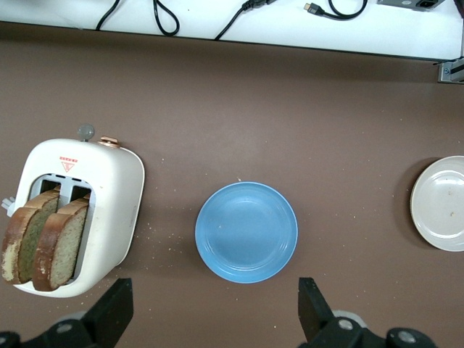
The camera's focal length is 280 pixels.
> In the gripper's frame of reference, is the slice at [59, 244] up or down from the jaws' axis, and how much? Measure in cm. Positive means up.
-3
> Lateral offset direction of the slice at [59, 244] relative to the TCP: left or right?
left
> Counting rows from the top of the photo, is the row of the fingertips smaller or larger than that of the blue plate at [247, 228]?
larger
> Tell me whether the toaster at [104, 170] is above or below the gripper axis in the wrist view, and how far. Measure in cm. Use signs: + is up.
5
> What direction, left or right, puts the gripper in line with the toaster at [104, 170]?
left
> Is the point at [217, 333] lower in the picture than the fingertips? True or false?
true
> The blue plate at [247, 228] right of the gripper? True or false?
true
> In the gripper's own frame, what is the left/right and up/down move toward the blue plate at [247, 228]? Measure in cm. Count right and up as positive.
4, -7
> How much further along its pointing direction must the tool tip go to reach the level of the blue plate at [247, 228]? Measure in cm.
39
